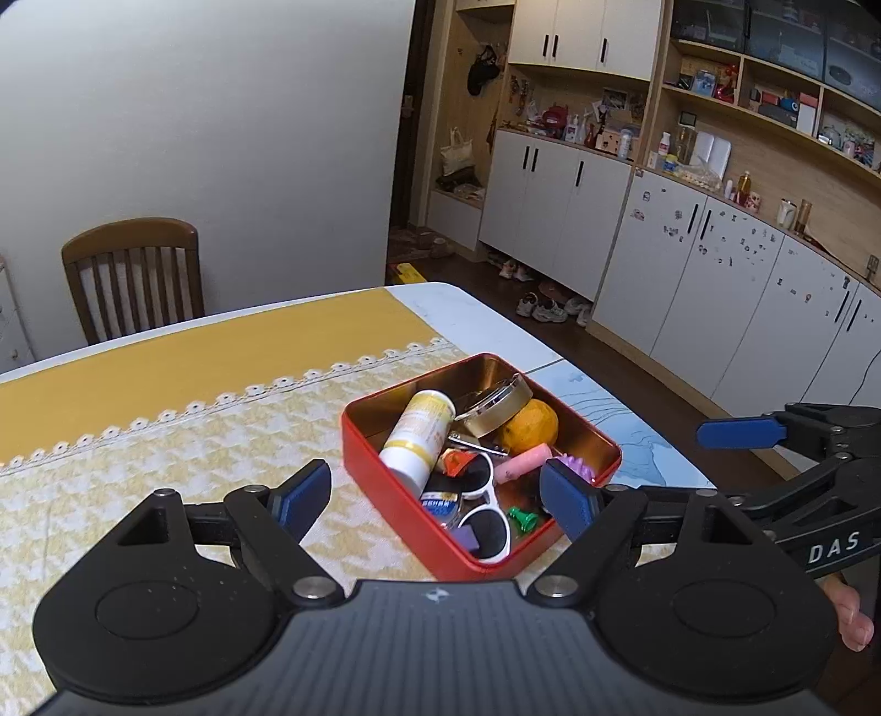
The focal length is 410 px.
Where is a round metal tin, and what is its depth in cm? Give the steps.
Location: (493, 408)
Endpoints: (462, 429), (526, 385)
Apparent size = √((526 - 462)² + (429 - 385)²) = 78 px
True size ≈ 6.8 cm
Distance = focal length × true size / apparent size = 410 × 6.8 / 78 = 35.7 cm
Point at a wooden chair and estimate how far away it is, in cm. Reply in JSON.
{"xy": [132, 275], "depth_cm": 88.0}
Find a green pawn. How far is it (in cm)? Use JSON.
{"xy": [522, 516], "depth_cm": 31.7}
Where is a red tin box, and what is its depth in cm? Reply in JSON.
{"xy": [386, 495], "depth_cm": 29.4}
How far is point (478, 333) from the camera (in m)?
0.58
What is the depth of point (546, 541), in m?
0.28
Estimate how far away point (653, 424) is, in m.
1.58
